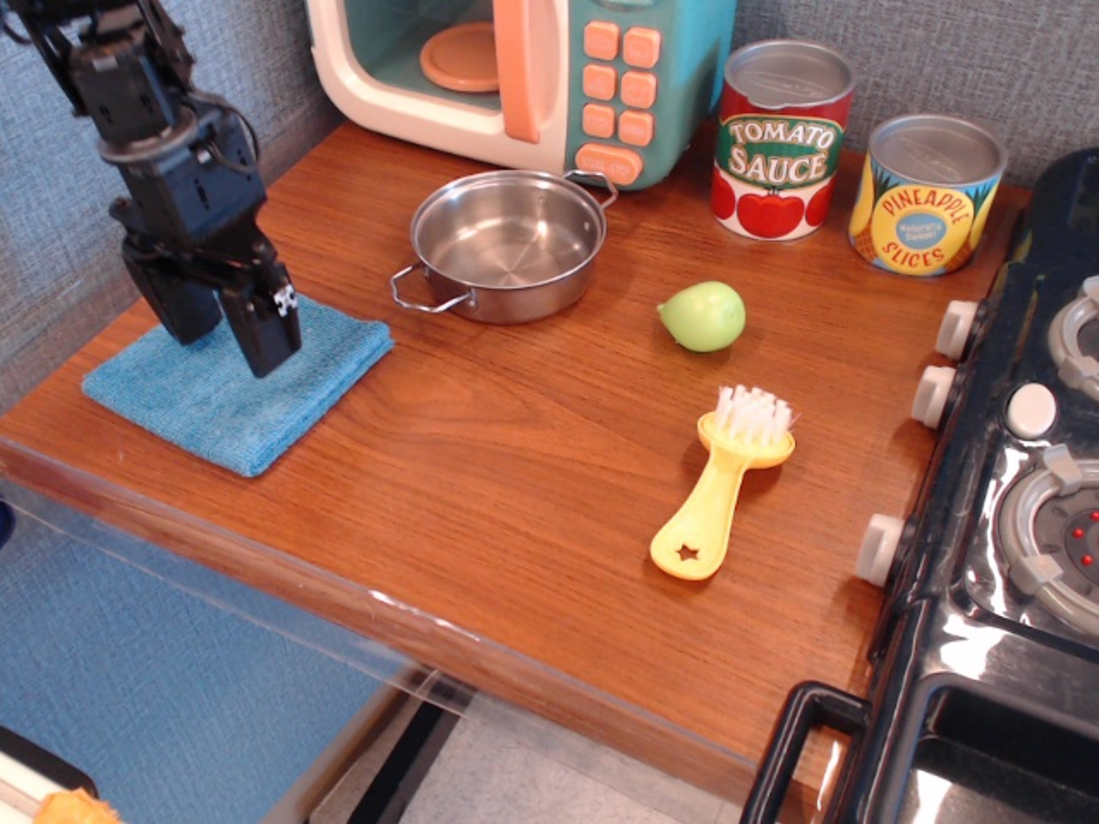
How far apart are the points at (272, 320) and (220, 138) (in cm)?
8.0
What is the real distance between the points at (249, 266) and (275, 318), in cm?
3.3
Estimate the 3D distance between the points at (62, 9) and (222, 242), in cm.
10.4
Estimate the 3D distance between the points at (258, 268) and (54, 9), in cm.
11.8
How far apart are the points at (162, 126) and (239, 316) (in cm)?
8.2
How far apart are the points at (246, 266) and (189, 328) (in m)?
0.080
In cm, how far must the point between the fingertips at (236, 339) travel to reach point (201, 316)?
2.7
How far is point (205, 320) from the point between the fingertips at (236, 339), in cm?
2.7
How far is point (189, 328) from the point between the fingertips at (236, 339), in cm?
2.7
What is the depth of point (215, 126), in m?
0.430
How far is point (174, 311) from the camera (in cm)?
49.2
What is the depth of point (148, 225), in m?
0.446
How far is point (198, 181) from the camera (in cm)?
43.1
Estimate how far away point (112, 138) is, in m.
0.408
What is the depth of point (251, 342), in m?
0.454
